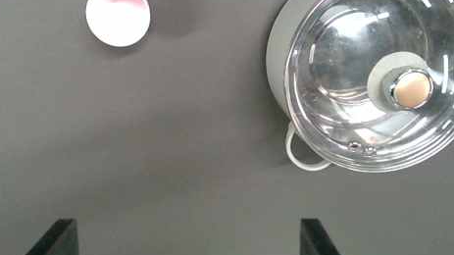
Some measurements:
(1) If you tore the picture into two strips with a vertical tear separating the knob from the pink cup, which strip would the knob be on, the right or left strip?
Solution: right
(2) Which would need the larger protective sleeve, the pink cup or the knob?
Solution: the pink cup
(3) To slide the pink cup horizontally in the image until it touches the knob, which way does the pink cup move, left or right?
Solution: right
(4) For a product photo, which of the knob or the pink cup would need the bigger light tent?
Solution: the pink cup
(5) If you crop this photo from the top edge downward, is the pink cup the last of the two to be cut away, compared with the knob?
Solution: no
